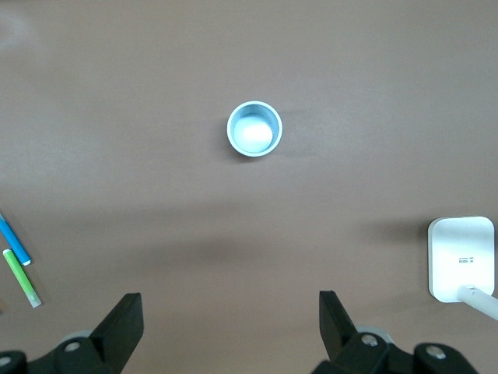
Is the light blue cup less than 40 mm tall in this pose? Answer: Nope
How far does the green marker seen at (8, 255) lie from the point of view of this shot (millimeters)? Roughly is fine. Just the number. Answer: 604
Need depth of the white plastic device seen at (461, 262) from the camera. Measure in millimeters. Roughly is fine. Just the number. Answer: 579
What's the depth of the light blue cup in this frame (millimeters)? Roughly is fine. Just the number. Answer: 574
